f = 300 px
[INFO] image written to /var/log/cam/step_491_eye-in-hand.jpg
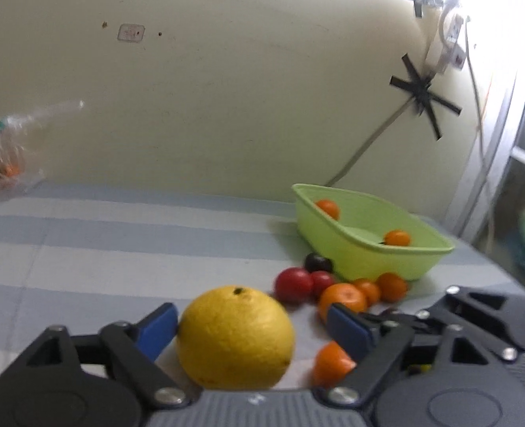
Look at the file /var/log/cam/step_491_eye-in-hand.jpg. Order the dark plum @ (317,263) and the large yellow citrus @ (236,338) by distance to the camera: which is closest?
It looks like the large yellow citrus is nearer.
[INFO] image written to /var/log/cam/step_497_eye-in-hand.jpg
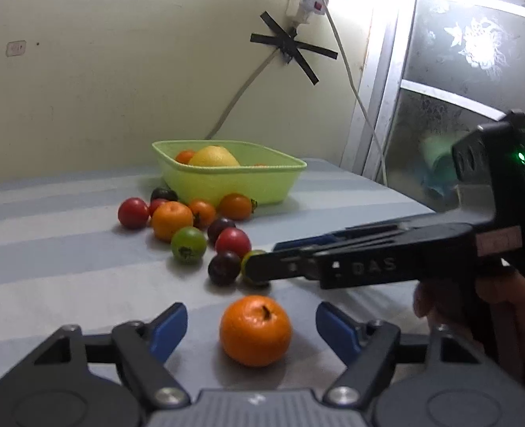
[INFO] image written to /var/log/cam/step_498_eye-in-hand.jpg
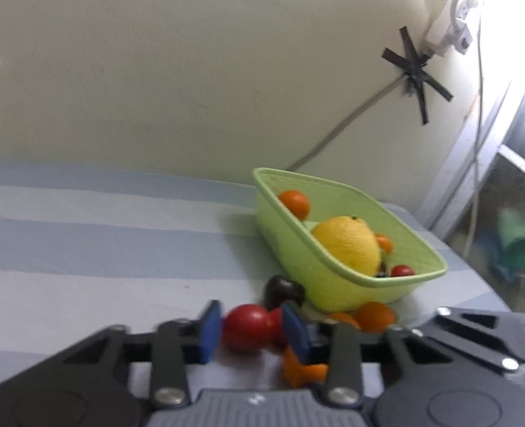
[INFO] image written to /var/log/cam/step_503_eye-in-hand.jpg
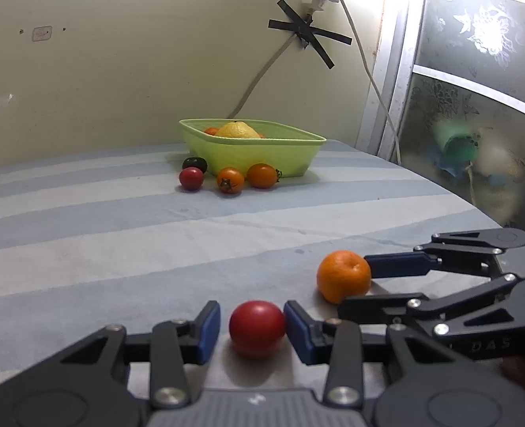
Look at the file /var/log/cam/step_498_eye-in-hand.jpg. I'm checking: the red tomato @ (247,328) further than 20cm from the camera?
no
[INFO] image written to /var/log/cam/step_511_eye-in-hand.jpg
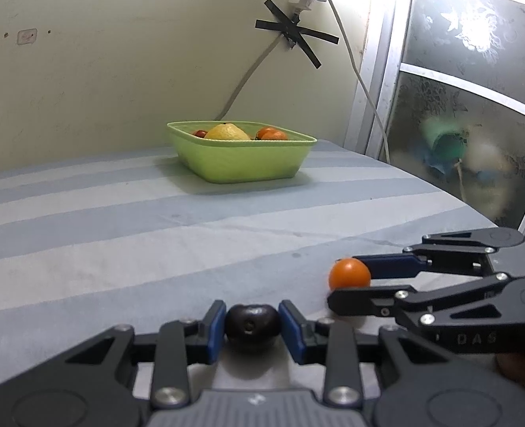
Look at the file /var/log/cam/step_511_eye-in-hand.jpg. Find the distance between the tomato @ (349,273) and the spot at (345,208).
The distance is about 16.9cm.
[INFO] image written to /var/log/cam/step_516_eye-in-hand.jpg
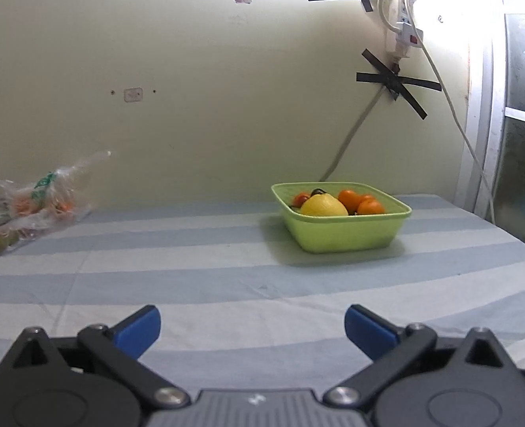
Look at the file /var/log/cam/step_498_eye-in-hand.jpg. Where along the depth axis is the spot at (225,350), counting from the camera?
That's 16.1cm.
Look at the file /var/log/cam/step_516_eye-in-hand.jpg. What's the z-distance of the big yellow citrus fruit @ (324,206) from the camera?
37.1cm or so.
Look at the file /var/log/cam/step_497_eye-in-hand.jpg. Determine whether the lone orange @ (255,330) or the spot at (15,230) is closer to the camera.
Looks like the lone orange @ (255,330).
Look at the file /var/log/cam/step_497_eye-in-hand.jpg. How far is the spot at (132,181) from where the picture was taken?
Somewhere near 40.3cm.
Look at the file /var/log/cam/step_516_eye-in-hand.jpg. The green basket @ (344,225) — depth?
34.3cm or so.
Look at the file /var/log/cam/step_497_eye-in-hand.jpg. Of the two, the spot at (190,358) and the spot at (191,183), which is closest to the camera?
Going with the spot at (190,358).
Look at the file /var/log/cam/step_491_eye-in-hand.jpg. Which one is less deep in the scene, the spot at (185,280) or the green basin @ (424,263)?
The spot at (185,280) is closest.
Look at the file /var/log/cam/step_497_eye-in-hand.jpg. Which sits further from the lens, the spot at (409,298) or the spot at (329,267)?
My answer is the spot at (409,298).
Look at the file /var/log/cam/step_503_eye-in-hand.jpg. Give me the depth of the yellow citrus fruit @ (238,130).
36.1cm from the camera.
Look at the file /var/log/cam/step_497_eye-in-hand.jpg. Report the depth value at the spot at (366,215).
I'd say 41.4cm.
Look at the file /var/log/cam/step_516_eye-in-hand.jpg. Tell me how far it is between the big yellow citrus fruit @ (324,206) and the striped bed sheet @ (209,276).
Around 16.8cm, point to point.
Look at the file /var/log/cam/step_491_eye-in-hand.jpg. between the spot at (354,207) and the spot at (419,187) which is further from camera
Looks like the spot at (419,187).
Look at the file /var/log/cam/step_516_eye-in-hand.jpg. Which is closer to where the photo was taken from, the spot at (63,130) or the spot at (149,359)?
Going with the spot at (149,359).
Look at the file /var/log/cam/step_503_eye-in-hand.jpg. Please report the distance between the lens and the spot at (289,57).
I'd say 57.4cm.
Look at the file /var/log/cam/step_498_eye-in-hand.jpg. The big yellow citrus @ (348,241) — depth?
Maybe 21.8cm.
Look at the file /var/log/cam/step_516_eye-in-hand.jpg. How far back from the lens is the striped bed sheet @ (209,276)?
32.2cm.
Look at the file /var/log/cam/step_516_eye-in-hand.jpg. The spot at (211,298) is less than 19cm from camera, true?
no
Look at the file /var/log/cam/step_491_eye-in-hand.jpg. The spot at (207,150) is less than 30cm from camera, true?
no
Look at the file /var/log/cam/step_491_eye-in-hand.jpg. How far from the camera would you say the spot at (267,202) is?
It's about 47.0cm away.
